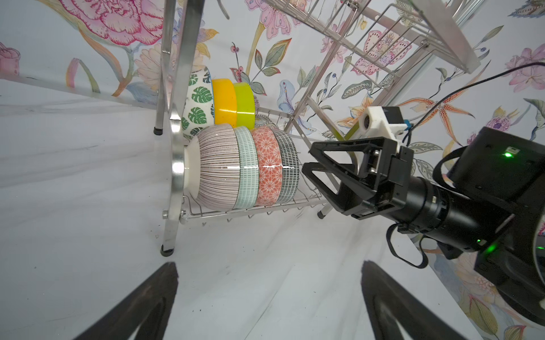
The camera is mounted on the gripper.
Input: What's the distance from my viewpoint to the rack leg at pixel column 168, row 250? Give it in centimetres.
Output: Approximately 24.5 centimetres
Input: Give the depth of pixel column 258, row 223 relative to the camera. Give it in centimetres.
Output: Approximately 35.0 centimetres
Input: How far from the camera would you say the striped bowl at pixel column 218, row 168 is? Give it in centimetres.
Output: Approximately 21.2 centimetres
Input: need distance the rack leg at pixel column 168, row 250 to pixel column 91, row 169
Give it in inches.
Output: Approximately 6.6 inches
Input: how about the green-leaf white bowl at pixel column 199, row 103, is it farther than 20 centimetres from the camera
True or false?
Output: True
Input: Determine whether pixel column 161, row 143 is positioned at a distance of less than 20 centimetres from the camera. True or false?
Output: False
